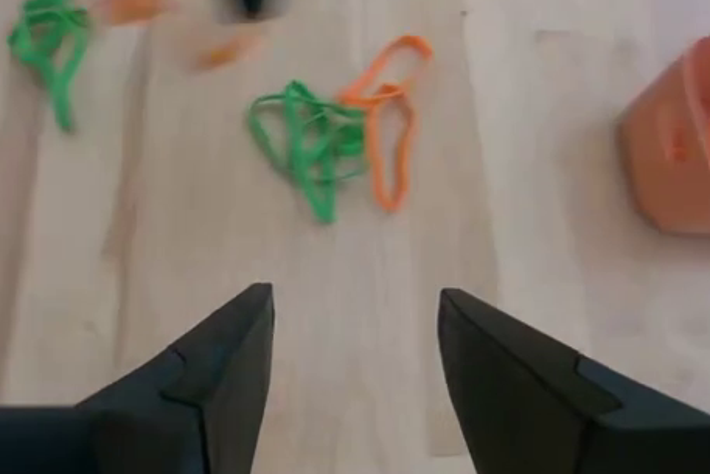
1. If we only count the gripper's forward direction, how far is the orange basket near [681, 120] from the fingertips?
0.161 m.
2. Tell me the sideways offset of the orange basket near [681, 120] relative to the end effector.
Right by 0.177 m.
